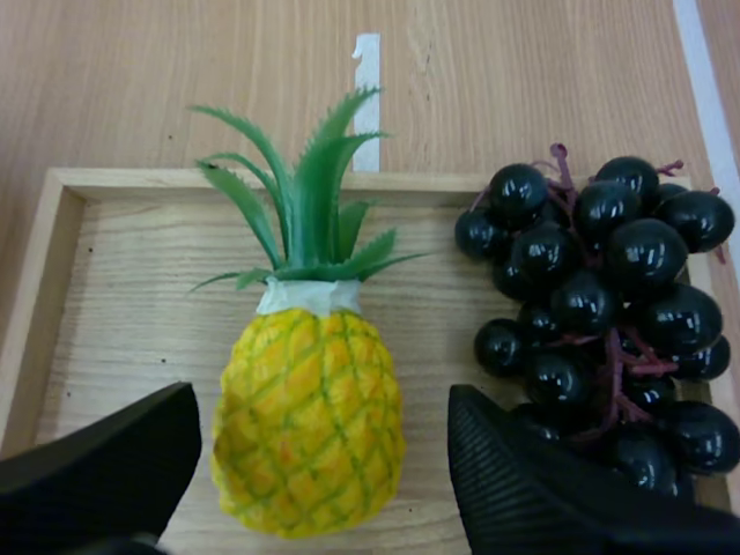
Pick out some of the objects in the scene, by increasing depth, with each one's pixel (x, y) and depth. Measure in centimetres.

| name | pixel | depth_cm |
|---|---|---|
| yellow toy pineapple | [309, 439] | 11.2 |
| black grape bunch | [606, 326] | 13.4 |
| wooden tray | [104, 317] | 18.0 |

